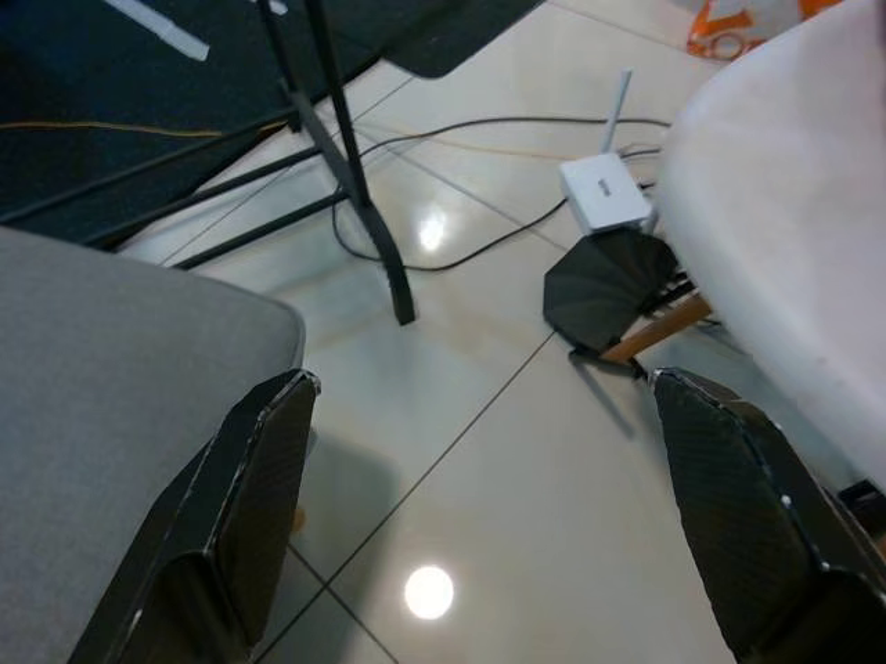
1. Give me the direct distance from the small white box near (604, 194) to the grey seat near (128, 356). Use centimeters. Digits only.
73.1
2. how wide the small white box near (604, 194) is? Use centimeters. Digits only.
10.7
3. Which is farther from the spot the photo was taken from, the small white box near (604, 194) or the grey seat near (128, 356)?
small white box
